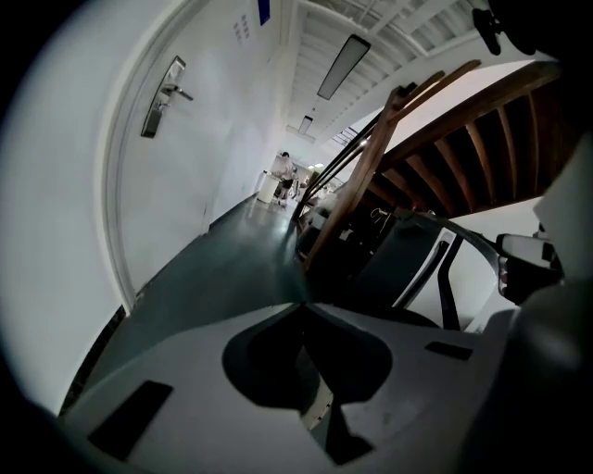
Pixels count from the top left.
Looking at this photo, what's the depth of the white door @ (212, 139)? About 77 cm.
Compared with the point at (232, 209), is the point at (179, 324) closer to the camera? Yes.
Estimate the camera's range to the point at (271, 234). About 209 cm.
Note to self: check how much farther the point at (334, 130) is from the camera than the point at (230, 261). About 163 cm.
